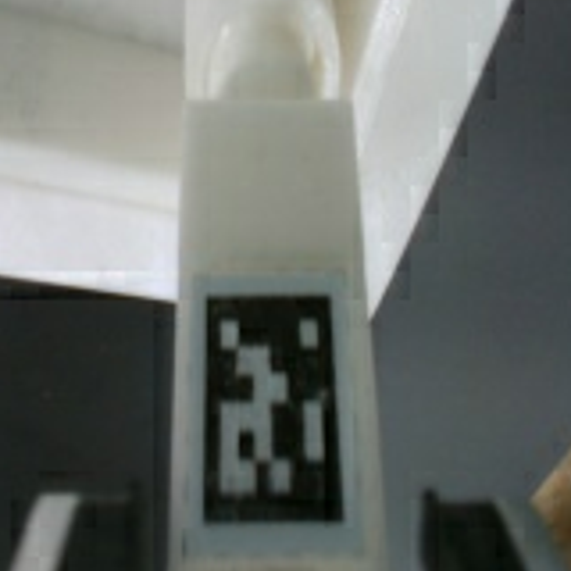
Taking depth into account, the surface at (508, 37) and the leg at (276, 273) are 11 cm apart.
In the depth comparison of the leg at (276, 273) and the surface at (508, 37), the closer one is the leg at (276, 273).
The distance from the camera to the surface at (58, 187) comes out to 12 cm.
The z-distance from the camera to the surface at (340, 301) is 8 cm.
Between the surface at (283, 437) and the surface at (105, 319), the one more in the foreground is the surface at (283, 437).
